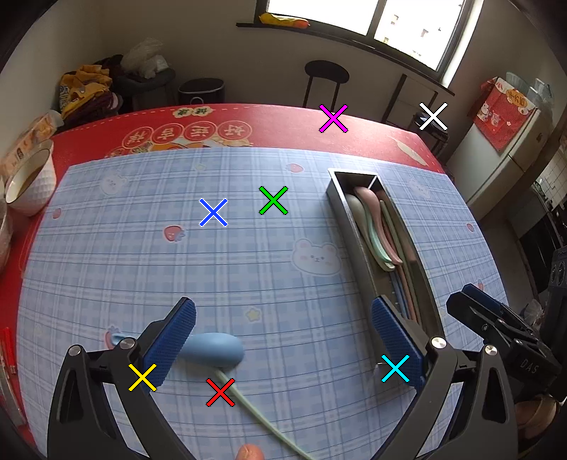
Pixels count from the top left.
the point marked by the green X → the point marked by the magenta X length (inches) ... 14.1
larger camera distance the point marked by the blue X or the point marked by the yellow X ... point marked by the blue X
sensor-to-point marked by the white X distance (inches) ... 38.5
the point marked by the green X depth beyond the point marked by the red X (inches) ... 5.6
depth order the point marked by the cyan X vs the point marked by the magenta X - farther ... point marked by the magenta X
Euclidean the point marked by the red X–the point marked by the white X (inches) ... 62.6
